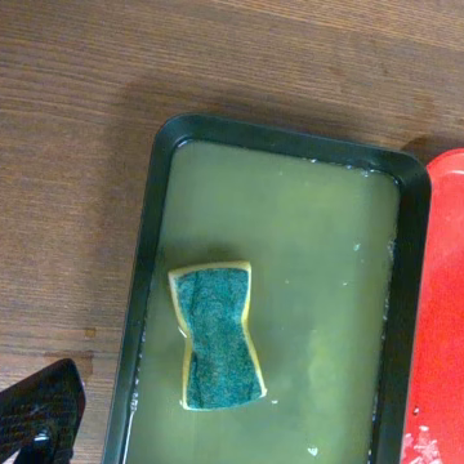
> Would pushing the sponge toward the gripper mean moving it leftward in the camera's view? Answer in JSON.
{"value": "no"}
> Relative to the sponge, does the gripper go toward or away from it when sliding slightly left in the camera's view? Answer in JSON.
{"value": "toward"}
